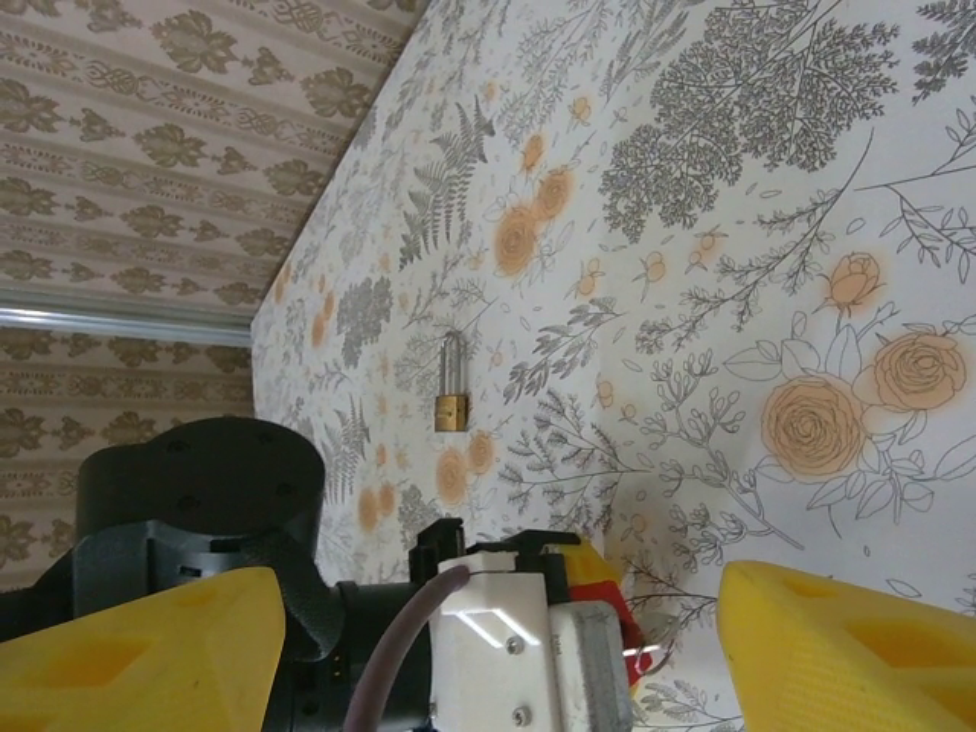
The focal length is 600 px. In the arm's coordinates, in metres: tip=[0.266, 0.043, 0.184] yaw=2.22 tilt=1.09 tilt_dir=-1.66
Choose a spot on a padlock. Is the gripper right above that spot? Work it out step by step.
Padlock: at (453, 400)
Where the gripper would land: (933, 528)
Gap right in the picture ≈ -0.272 m
Gap up in the picture ≈ 0.075 m
Picture right, in the arm's axes = (cos(yaw), sin(yaw)) = (cos(2.22), sin(2.22)) = (-0.605, 0.797)
Picture up, in the arm's axes = (-sin(yaw), cos(yaw)) = (-0.797, -0.605)
Move = gap right * picture right + gap up * picture up = -0.272 * (-0.605, 0.797) + 0.075 * (-0.797, -0.605) = (0.105, -0.262) m
New position = tip + move = (0.266, 0.043) + (0.105, -0.262) = (0.371, -0.219) m
Length of the move = sqrt(0.105^2 + (-0.262)^2) = 0.282 m
Lined up (within 0.02 m)? 0.282 >= 0.02, so no
